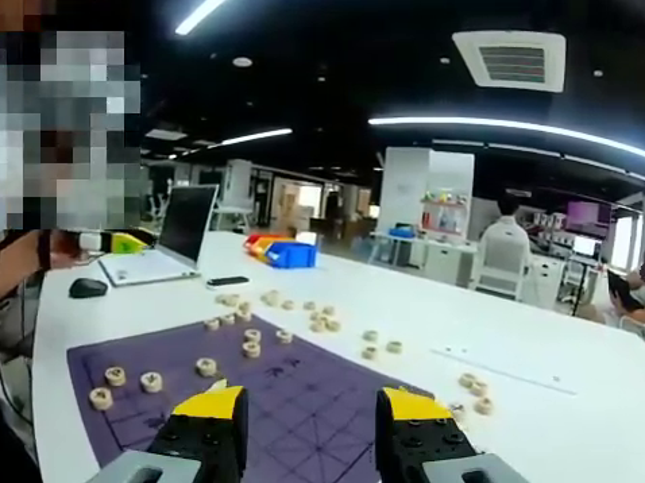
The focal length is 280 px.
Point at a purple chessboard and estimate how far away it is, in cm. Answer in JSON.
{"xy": [312, 398], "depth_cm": 31.7}
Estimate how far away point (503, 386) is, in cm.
33.9
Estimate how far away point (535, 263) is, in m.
2.190
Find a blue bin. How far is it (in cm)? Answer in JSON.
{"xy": [285, 255], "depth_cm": 98.7}
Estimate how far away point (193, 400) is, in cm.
9.2
